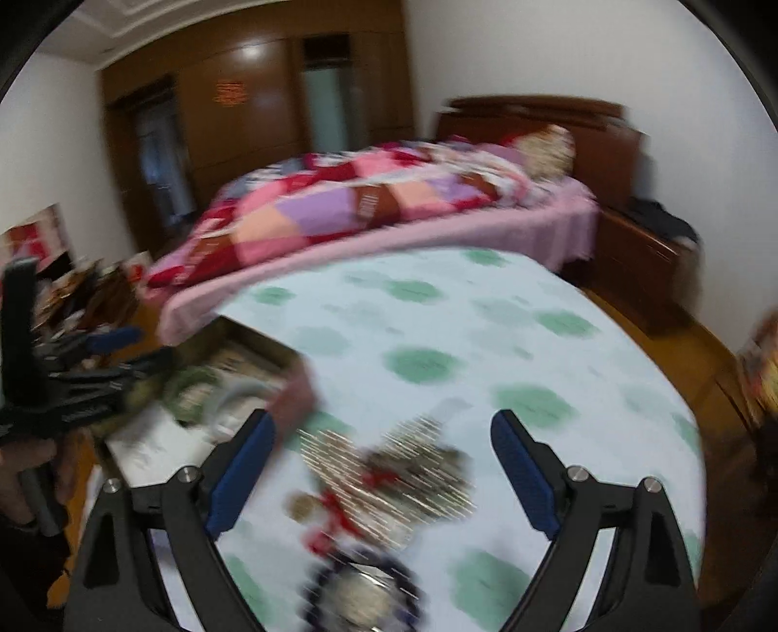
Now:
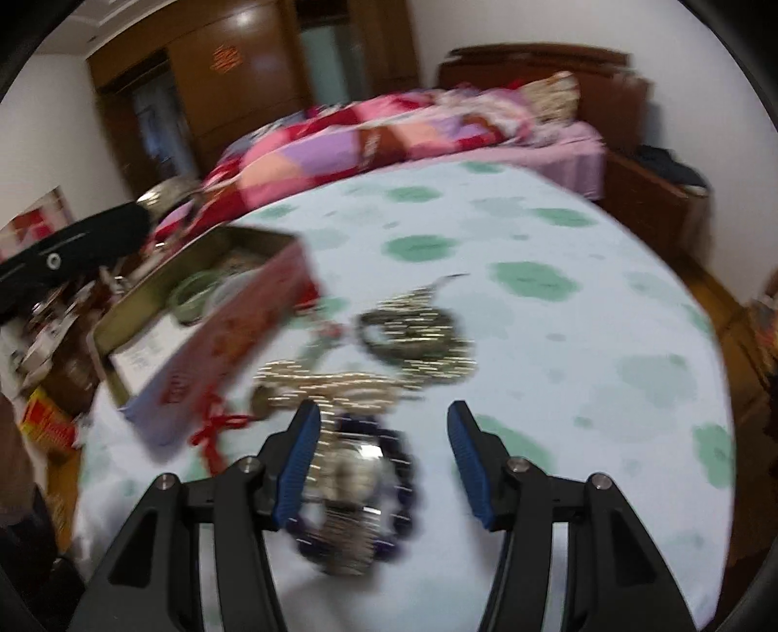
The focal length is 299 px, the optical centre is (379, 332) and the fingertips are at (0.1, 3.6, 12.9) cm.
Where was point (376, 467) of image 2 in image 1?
[385, 594]
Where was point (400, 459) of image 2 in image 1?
[410, 592]
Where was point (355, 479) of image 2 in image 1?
[369, 606]
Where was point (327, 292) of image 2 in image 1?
[332, 413]
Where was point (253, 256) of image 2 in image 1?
[252, 355]
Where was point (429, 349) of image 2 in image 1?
[435, 493]
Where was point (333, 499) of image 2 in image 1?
[349, 619]
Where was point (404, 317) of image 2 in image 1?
[412, 458]
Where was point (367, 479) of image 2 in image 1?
[378, 603]
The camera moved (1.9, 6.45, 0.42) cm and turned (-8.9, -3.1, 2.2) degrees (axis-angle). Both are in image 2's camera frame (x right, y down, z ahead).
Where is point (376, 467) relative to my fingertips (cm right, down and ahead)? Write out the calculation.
Same point in image 1: (385, 594)
Lens distortion: too large to triangulate
Depth by eye ≈ 13.1 cm
Right of the camera ≈ -0.2 cm
Down from the camera ≈ 6.4 cm
Offset = (right, down, depth) − fingertips = (-0.2, 6.4, 13.1) − (0.1, 3.6, 12.9) = (-0.3, 2.8, 0.2) cm
Between the fingers? no
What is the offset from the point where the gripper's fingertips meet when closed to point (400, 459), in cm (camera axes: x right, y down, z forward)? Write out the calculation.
Same point in image 1: (410, 592)
Lens distortion: too large to triangulate
Depth by eye ≈ 13.4 cm
Right of the camera ≈ 1.0 cm
Down from the camera ≈ 6.1 cm
Offset = (right, down, depth) − fingertips = (1.0, 6.1, 13.4) − (0.1, 3.6, 12.9) = (0.9, 2.5, 0.5) cm
Between the fingers? no
